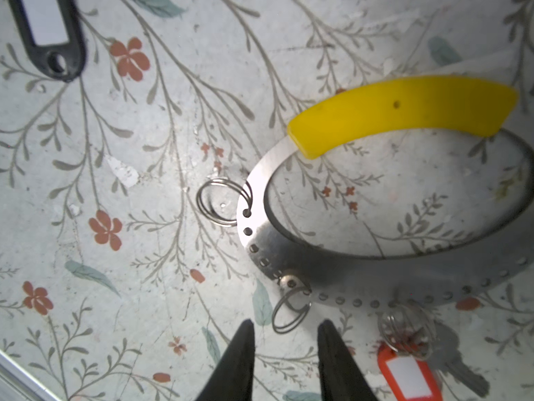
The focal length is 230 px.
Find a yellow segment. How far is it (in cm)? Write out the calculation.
Pixel: (463, 104)
Endpoints: (288, 127), (517, 98)
Size in pixels = √((517 - 288)² + (127 - 98)²) = 231 px
Real size ≈ 8.2 cm
Depth = focal length · real size / size in pixels = 230 · 8.2 / 231 = 8.2 cm
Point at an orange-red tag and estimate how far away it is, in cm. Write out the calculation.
Pixel: (408, 375)
Endpoints: (390, 388), (428, 366)
Size in pixels = √((428 - 390)² + (388 - 366)²) = 44 px
Real size ≈ 2.2 cm
Depth = focal length · real size / size in pixels = 230 · 2.2 / 44 = 11.5 cm
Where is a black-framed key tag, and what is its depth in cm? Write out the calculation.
Pixel: (46, 19)
Endpoints: (24, 45), (79, 27)
Size in pixels = √((79 - 24)² + (45 - 27)²) = 58 px
Real size ≈ 2.4 cm
Depth = focal length · real size / size in pixels = 230 · 2.4 / 58 = 9.5 cm
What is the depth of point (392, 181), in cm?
9.7
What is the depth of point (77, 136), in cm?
10.2
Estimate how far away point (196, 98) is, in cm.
9.4
